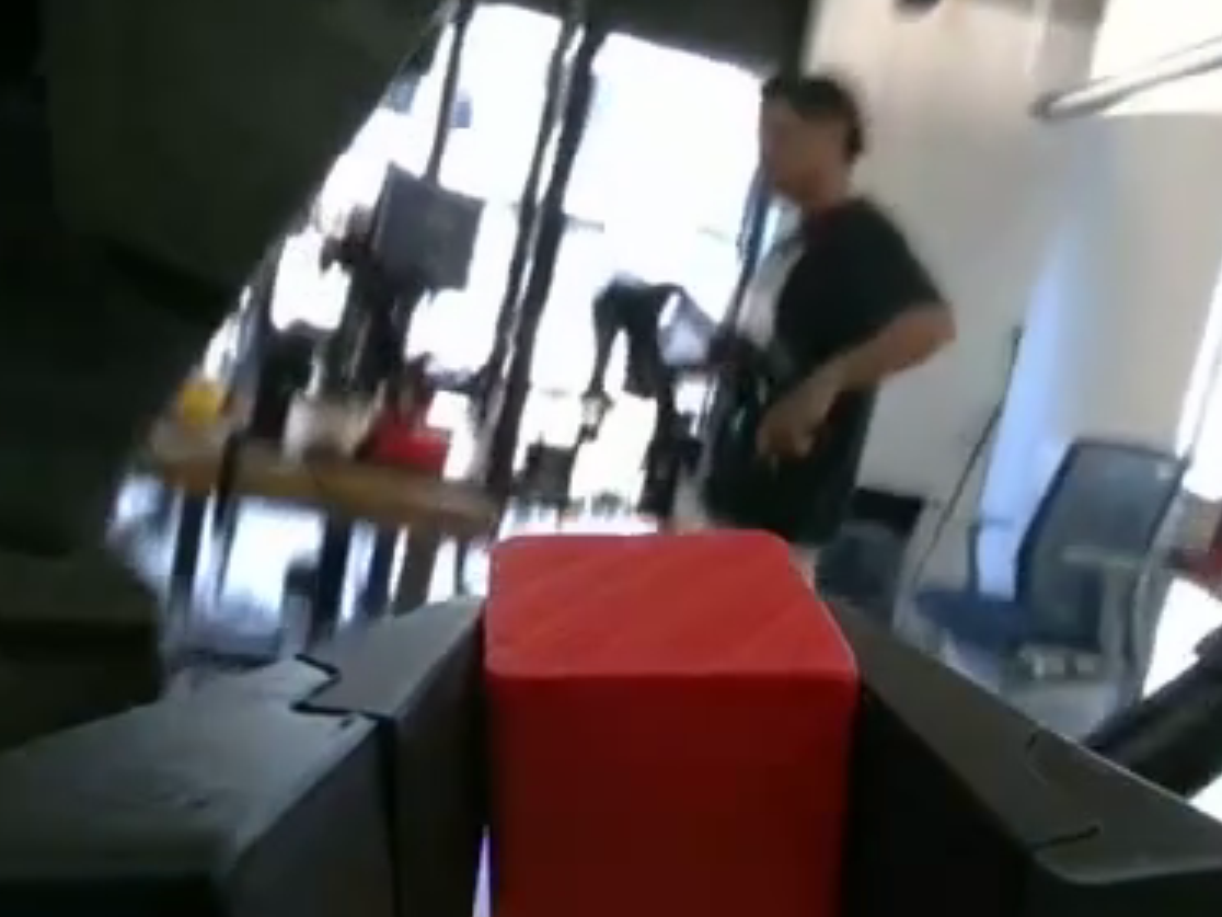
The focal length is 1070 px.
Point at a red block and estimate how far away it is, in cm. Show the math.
Pixel: (665, 754)
Endpoints: (491, 760), (849, 760)
Apparent span = 849 - 491 = 358 px
Physical span ≈ 2.9 cm
Distance = focal length × physical span / apparent span = 1070 × 2.9 / 358 = 8.7 cm
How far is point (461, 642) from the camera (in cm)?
8.8
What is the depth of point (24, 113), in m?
0.149
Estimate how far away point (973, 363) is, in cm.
384.7
